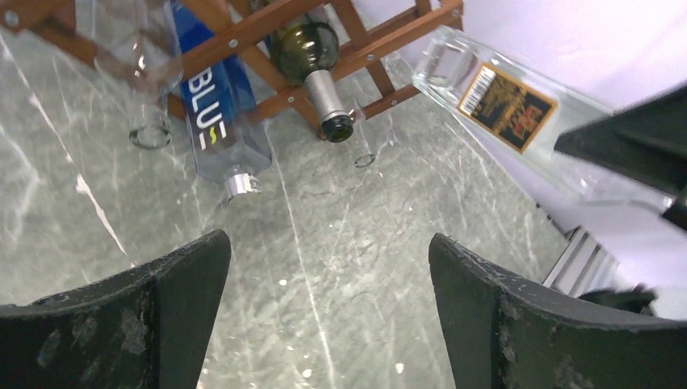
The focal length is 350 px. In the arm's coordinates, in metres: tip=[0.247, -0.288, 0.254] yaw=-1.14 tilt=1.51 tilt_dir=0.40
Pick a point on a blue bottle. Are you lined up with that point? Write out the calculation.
Blue bottle: at (232, 154)
Where the gripper would land if lowered straight down: (230, 349)
Offset right in the picture ≈ -0.042 m
Offset up in the picture ≈ 0.151 m
Picture right, in the arm's axes = (cos(yaw), sin(yaw)) = (cos(-1.14), sin(-1.14)) = (0.418, -0.909)
Picture up, in the arm's axes = (-sin(yaw), cos(yaw)) = (0.909, 0.418)
Move = offset right × picture right + offset up × picture up = -0.042 × (0.418, -0.909) + 0.151 × (0.909, 0.418) = (0.120, 0.101) m
New position = tip + move = (0.247, -0.288) + (0.120, 0.101) = (0.367, -0.187) m
Distance to move = √(0.120² + 0.101²) = 0.157 m
Lined up (within 0.02 m)? 0.157 ≥ 0.02, so no
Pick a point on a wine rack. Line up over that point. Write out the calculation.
Wine rack: at (41, 16)
Where the gripper would land if lowered straight down: (230, 349)
Offset right in the picture ≈ -0.195 m
Offset up in the picture ≈ 0.177 m
Picture right, in the arm's axes = (cos(yaw), sin(yaw)) = (cos(-1.14), sin(-1.14)) = (0.418, -0.909)
Picture up, in the arm's axes = (-sin(yaw), cos(yaw)) = (0.909, 0.418)
Move = offset right × picture right + offset up × picture up = -0.195 × (0.418, -0.909) + 0.177 × (0.909, 0.418) = (0.079, 0.251) m
New position = tip + move = (0.247, -0.288) + (0.079, 0.251) = (0.326, -0.037) m
Distance to move = √(0.079² + 0.251²) = 0.263 m
Already lined up (within 0.02 m)? 0.263 ≥ 0.02, so no
